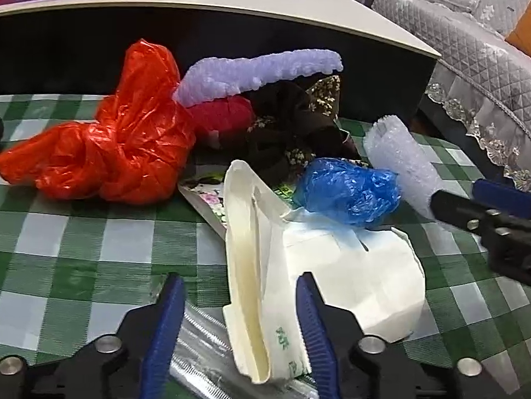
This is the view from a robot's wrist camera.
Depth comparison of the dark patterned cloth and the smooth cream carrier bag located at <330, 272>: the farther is the dark patterned cloth.
